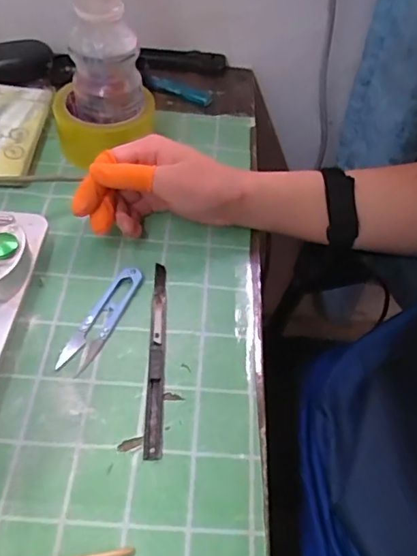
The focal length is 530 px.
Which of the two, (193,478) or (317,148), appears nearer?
(193,478)

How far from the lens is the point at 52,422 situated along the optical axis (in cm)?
36.1

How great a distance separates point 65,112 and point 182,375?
0.949ft

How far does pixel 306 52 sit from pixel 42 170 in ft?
1.169

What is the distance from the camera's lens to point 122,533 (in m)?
0.319

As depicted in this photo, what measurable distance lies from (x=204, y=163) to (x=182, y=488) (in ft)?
0.825

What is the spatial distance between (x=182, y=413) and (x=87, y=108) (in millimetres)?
296

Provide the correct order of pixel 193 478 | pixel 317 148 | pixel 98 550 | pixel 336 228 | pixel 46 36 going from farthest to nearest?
pixel 46 36 → pixel 317 148 → pixel 336 228 → pixel 193 478 → pixel 98 550

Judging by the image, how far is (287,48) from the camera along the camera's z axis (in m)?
0.649

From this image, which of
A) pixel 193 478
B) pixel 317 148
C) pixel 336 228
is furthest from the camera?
pixel 317 148

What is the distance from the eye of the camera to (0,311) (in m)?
0.394

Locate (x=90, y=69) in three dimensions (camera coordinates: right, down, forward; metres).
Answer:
(-0.102, -0.182, 0.466)

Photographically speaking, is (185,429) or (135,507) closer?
(135,507)

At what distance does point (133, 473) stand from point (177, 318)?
0.410 feet

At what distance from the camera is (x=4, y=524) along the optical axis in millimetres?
320

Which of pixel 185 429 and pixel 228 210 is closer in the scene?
pixel 185 429

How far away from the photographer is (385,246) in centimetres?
47.8

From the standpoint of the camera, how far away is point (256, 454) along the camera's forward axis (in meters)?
0.355

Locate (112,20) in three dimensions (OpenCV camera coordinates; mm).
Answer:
(-80, -215, 446)

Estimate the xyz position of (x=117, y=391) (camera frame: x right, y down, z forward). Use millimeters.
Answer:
(-64, 80, 379)

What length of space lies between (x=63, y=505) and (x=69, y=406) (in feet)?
0.215

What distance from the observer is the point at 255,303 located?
1.430 feet

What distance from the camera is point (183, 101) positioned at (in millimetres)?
610
